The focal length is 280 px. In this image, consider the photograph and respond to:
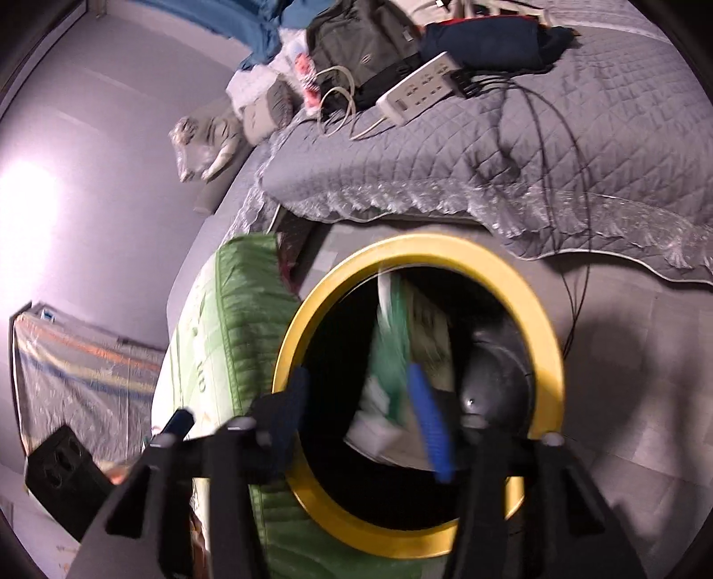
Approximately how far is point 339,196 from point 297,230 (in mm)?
543

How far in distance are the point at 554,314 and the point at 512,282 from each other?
1.778 ft

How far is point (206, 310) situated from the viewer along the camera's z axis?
0.459m

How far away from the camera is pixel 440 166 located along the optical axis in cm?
43.9

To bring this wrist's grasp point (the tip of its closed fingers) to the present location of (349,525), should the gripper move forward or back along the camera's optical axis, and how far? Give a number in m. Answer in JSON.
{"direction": "forward", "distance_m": 0.043}

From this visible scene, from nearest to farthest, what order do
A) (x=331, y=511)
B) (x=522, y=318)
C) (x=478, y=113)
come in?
(x=522, y=318), (x=331, y=511), (x=478, y=113)

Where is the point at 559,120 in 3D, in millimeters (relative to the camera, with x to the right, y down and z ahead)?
(300, -271, 252)

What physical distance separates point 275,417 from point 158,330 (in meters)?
2.246

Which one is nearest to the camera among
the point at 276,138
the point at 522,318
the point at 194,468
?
the point at 194,468

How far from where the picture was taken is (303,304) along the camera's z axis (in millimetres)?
294

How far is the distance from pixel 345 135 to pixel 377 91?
15.9 centimetres

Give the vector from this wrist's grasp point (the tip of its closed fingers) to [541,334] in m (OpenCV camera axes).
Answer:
(0.109, -0.018, 0.006)

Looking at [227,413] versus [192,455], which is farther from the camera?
[227,413]

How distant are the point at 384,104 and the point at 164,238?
6.153ft

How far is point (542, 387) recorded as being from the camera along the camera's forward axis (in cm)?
12.6

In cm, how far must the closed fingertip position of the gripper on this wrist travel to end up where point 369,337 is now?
16.6

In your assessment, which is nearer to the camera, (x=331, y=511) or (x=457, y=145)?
(x=331, y=511)

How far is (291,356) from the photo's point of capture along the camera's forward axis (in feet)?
0.941

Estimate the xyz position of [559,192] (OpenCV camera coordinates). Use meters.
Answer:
(0.343, -0.187, 0.342)

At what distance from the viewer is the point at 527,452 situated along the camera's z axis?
6.7 centimetres

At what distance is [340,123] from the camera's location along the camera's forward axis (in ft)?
2.288

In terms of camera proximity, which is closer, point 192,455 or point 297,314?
point 192,455

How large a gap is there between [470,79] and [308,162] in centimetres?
52.8

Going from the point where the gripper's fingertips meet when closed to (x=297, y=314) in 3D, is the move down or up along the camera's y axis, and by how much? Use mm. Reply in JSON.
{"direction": "up", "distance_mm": 24}

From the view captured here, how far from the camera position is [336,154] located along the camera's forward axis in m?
0.631

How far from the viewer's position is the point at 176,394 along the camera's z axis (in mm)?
504

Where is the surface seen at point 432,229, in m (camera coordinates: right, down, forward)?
(0.262, -0.255, 0.897)
